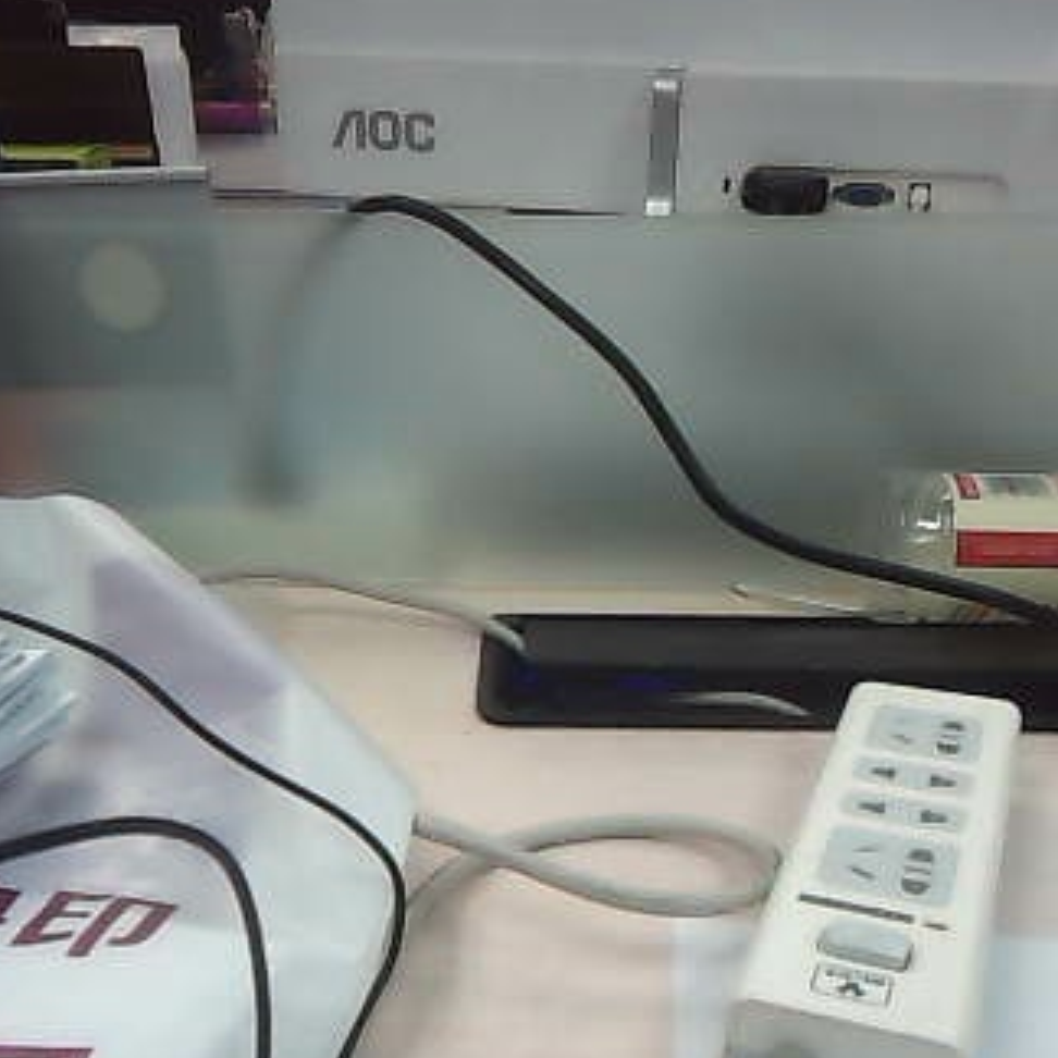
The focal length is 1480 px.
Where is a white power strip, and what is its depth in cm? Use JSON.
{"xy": [866, 961], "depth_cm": 36.1}
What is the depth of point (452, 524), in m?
0.683
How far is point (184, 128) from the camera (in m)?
0.900
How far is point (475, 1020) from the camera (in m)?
0.397
